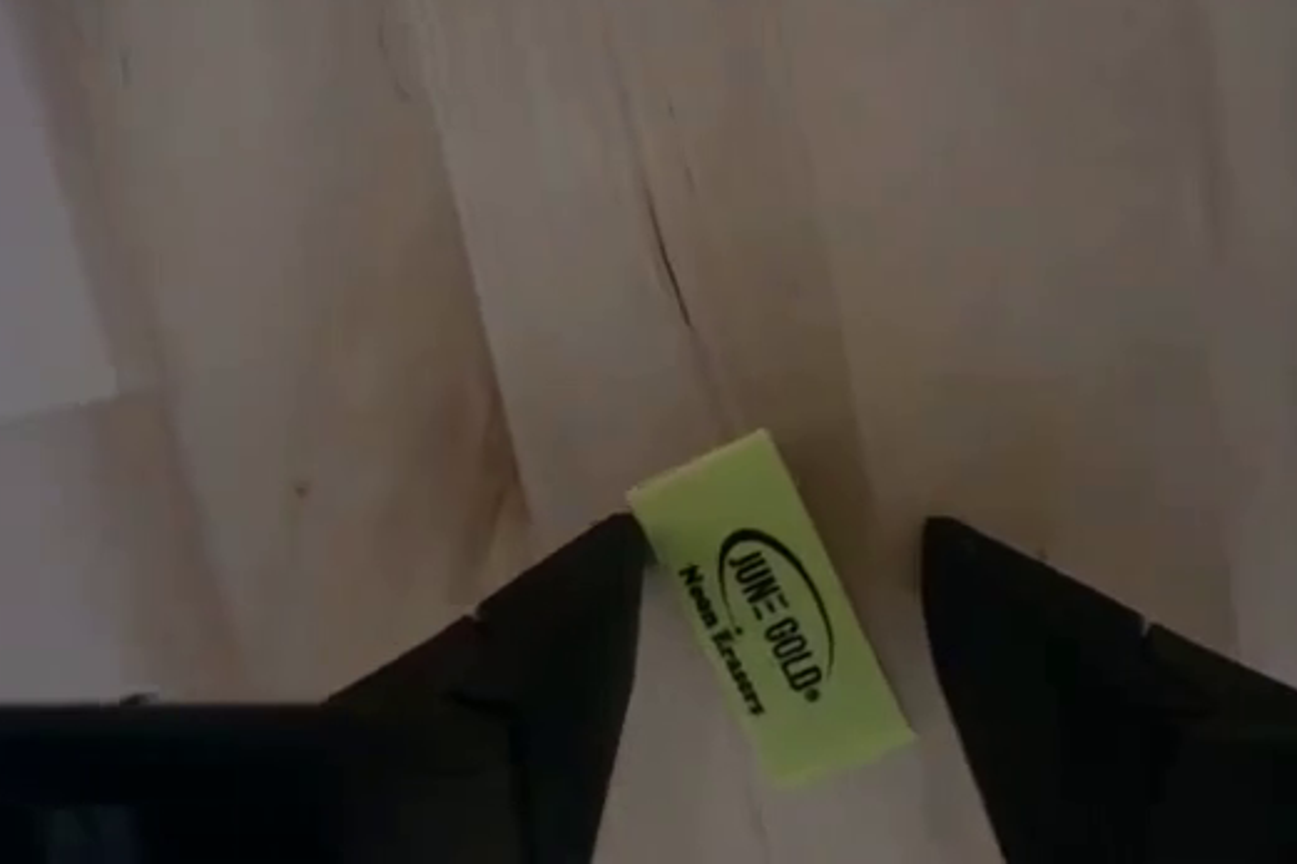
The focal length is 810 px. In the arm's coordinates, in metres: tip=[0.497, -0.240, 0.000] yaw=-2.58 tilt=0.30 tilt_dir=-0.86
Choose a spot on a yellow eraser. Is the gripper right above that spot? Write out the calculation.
Yellow eraser: at (767, 608)
Spot straight below the gripper: (796, 563)
Gap right in the image ≈ -0.005 m
Gap up in the image ≈ -0.005 m
Image right, in the arm's axes = (cos(yaw), sin(yaw)) = (cos(-2.58), sin(-2.58)) = (-0.846, -0.533)
Image up, in the arm's axes = (-sin(yaw), cos(yaw)) = (0.533, -0.846)
Move = gap right × image right + gap up × image up = -0.005 × (-0.846, -0.533) + (-0.005) × (0.533, -0.846) = (0.002, 0.007) m
Target = tip + move = (0.497, -0.240) + (0.002, 0.007) = (0.499, -0.233) m
Distance to move = √(0.002² + 0.007²) = 0.007 m
Lined up (within 0.02 m)? 0.007 < 0.02, so yes
